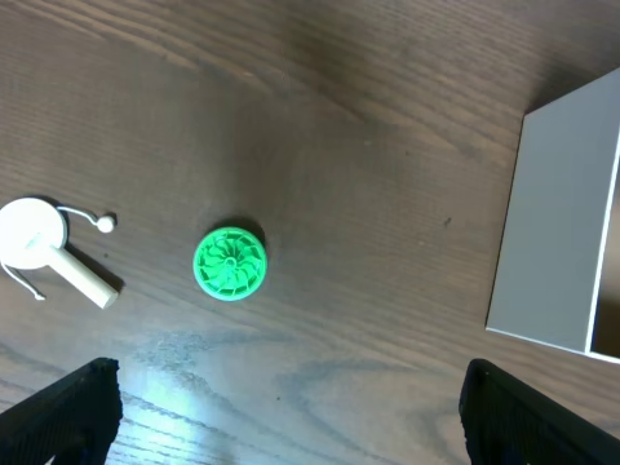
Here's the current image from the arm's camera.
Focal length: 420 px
Looking down from my wrist, is the green round toy off to my left?
A) No
B) Yes
B
Is the box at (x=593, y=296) still farther away than 300 millimetres along the line the tool tip is pointing?
A) No
B) Yes
A
Am I to the right of the box, meaning I should slide left?
A) No
B) Yes
A
The green round toy: how far in front of the fingers, along the direction the hand points?
A) 89 millimetres
B) 188 millimetres
B
